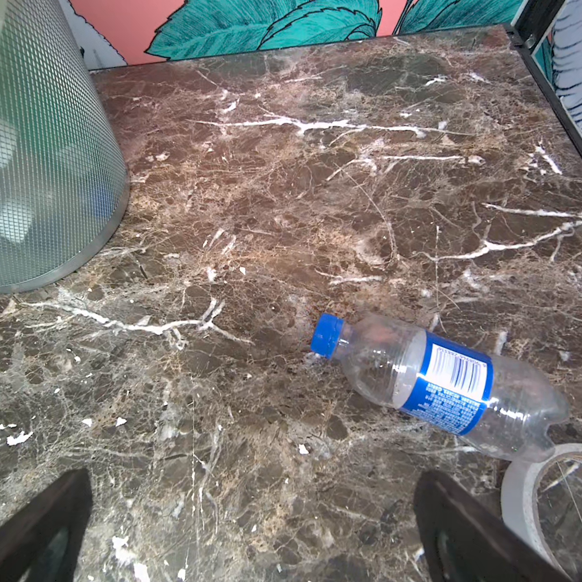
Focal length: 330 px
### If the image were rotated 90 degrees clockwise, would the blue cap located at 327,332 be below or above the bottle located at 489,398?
Above

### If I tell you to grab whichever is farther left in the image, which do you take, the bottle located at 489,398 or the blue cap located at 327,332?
The blue cap

